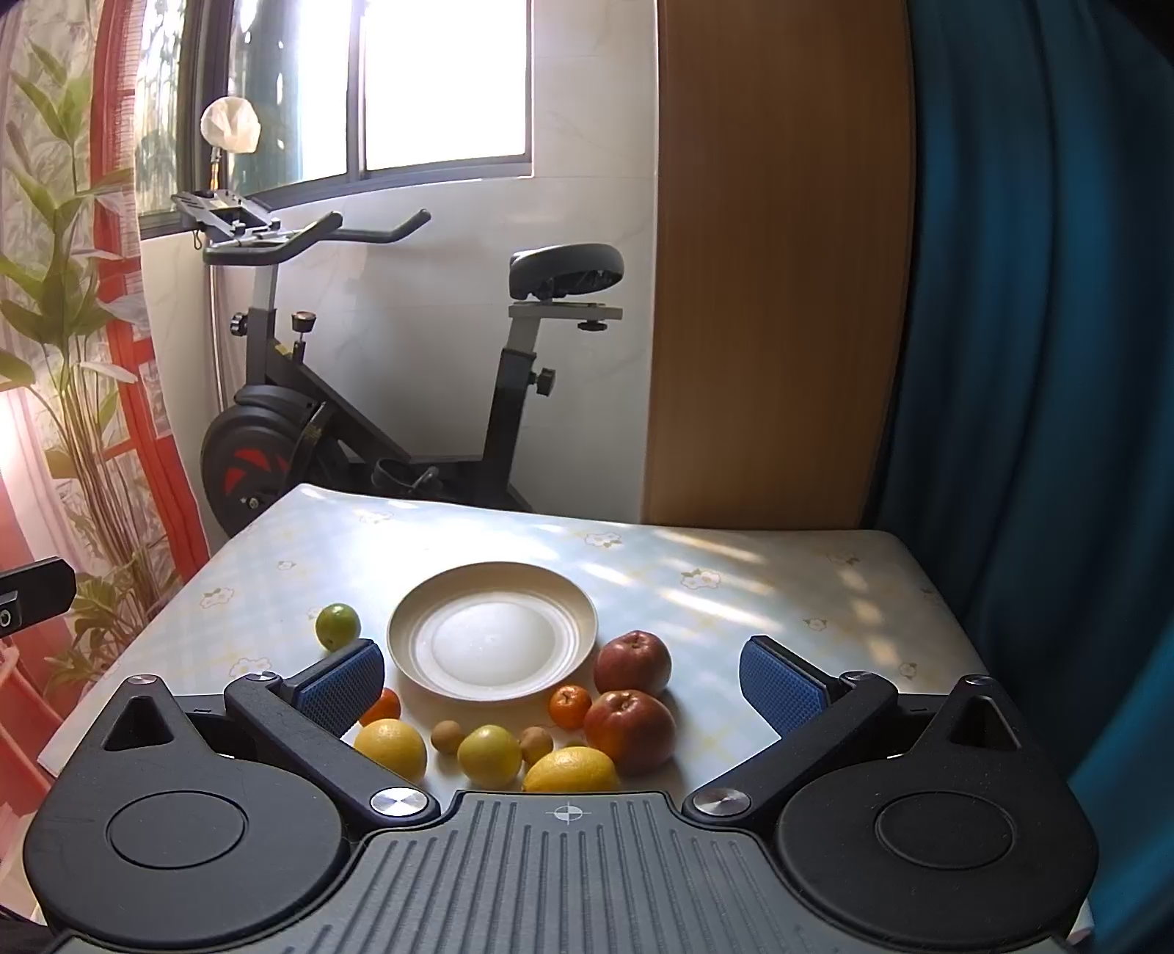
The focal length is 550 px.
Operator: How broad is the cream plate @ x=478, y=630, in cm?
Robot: ~19.7cm
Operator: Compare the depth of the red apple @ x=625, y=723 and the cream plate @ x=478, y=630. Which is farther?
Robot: the cream plate
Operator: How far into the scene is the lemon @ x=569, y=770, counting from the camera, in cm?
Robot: ~33.4cm
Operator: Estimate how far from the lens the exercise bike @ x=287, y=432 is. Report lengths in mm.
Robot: ~1100mm
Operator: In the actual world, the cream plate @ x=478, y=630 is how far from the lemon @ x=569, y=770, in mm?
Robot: ~215mm
